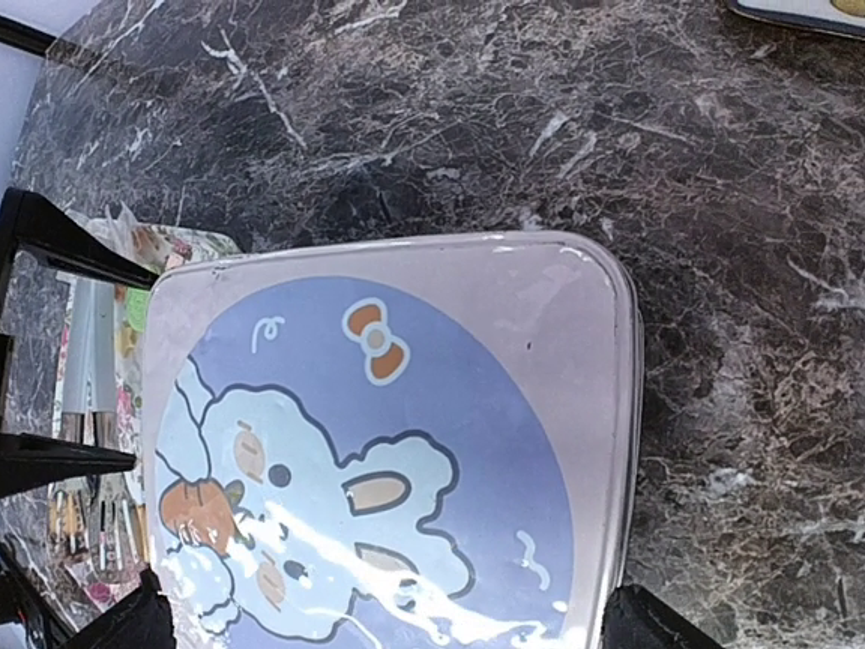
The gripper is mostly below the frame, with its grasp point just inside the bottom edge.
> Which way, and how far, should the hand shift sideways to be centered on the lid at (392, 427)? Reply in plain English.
Compared with the fingertips, the lid at (392, 427) sits off to the side by 0.1cm to the right.
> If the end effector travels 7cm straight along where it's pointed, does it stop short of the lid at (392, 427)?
Nope.
